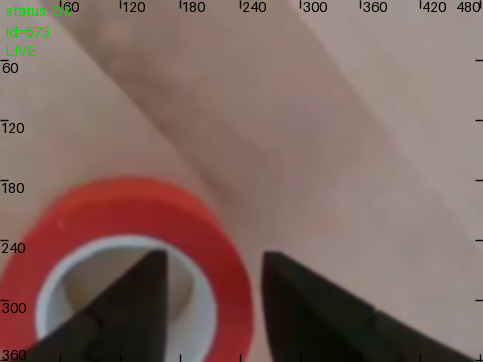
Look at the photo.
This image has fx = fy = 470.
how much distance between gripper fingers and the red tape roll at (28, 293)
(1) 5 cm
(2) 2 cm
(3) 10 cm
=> 1
